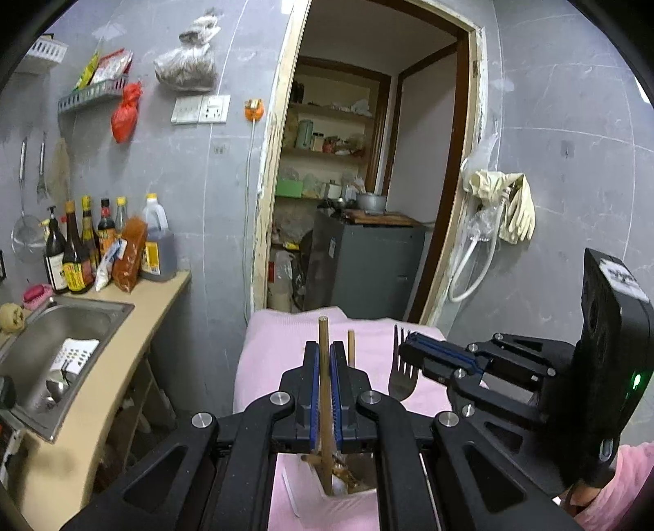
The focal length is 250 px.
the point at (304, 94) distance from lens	1.59 m
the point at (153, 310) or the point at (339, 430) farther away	The point at (153, 310)
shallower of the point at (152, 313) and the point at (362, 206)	The point at (152, 313)
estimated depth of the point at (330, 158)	1.89 m
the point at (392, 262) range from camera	1.27 m
